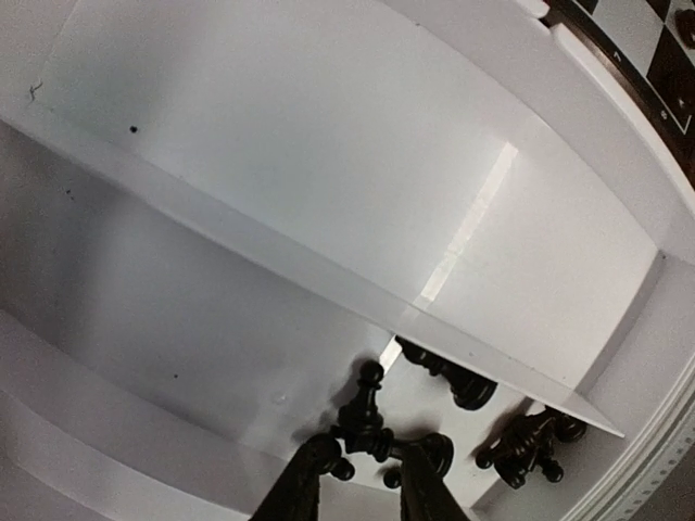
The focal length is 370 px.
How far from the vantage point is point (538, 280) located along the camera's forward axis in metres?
0.12

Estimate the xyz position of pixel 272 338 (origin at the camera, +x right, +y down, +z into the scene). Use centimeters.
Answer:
(-2.7, 2.1, 11.4)

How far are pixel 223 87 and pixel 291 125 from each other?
0.077 feet

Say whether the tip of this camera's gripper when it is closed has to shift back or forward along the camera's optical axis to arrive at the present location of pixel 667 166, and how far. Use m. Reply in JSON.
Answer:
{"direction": "back", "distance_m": 0.017}

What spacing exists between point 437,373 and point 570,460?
0.284 feet

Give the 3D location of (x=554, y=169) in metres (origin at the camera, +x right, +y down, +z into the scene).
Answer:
(0.068, -0.035, 0.110)

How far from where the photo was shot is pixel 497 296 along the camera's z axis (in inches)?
4.76

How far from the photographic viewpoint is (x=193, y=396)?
0.383 ft

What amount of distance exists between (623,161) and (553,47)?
4.9 centimetres

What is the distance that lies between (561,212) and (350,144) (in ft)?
0.26

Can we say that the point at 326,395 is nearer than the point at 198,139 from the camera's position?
No

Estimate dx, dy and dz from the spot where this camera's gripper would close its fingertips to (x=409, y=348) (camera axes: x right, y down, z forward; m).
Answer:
(0.016, -0.028, 0.024)

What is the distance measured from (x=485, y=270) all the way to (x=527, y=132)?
0.05 metres

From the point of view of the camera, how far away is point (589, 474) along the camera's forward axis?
120 millimetres

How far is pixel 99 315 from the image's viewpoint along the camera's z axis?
104 millimetres

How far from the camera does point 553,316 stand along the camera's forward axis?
0.417 ft

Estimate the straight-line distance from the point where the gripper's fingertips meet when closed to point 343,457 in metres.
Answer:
0.04

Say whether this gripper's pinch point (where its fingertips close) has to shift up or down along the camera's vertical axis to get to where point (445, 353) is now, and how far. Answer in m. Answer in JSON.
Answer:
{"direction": "up", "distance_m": 0.032}

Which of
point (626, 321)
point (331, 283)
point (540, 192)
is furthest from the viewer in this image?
point (626, 321)

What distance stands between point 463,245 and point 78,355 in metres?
0.14

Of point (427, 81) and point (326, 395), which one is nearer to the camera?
point (427, 81)

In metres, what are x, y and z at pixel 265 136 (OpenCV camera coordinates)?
(-0.026, -0.038, 0.096)

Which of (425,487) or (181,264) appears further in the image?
(181,264)

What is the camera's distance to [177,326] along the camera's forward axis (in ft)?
0.36

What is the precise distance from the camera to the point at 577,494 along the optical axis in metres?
0.12

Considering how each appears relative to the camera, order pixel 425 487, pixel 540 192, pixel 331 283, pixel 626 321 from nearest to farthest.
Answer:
pixel 425 487
pixel 331 283
pixel 540 192
pixel 626 321

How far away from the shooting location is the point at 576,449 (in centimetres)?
13.1
